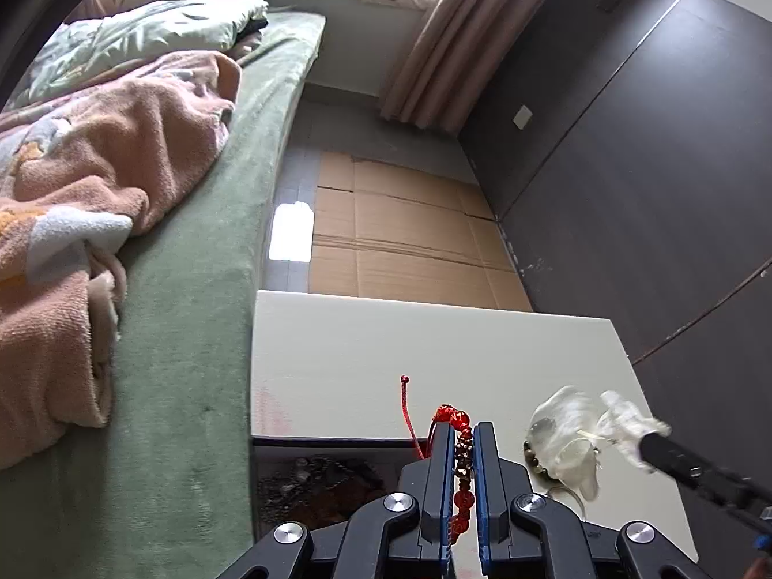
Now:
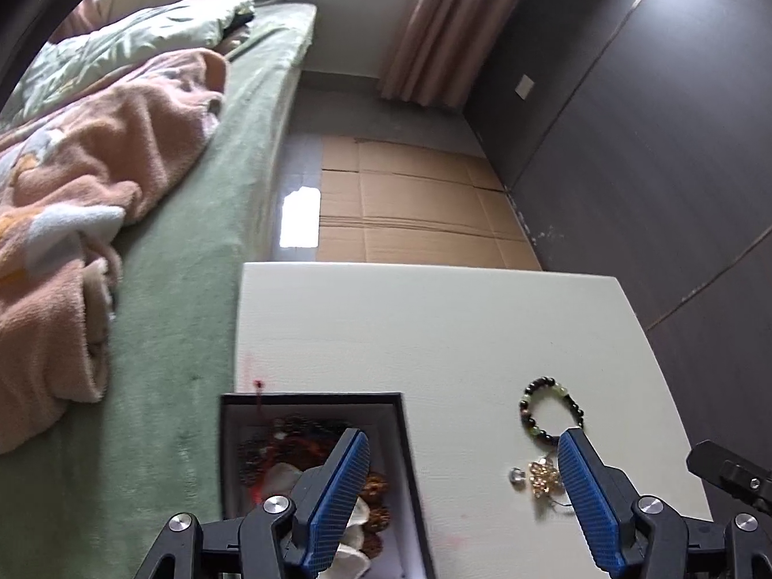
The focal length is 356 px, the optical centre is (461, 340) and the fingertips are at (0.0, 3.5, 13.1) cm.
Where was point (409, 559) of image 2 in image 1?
out of view
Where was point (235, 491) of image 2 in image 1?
[258, 527]
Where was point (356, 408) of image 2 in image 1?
[378, 451]
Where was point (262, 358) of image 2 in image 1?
[275, 393]
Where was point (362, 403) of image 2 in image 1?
[384, 447]
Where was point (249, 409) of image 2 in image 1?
[276, 450]
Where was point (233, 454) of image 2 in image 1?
[255, 490]
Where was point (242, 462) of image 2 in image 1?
[262, 499]
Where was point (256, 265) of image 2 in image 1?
[267, 293]
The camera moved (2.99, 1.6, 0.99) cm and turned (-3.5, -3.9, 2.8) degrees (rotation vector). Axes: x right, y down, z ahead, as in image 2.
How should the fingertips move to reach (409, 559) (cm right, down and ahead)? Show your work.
In image 1: out of view, so can't triangulate
Depth ~ 18.1 cm
Right of the camera ~ -3.1 cm
Down from the camera ~ 13.0 cm
Offset = (right, down, depth) - fingertips = (-3.1, 13.0, 18.1) - (0.0, 3.5, 13.1) = (-3.1, 9.5, 5.0) cm
Would the fingertips close on that exact spot? no
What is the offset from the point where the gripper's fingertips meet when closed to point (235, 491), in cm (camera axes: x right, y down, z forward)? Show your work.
In image 1: (258, 527)
Lens distortion: too large to triangulate
Depth ~ 14.4 cm
Right of the camera ~ -11.6 cm
Down from the camera ~ 7.8 cm
Offset = (right, down, depth) - fingertips = (-11.6, 7.8, 14.4) - (0.0, 3.5, 13.1) = (-11.6, 4.3, 1.3) cm
Would the fingertips close on that exact spot? no
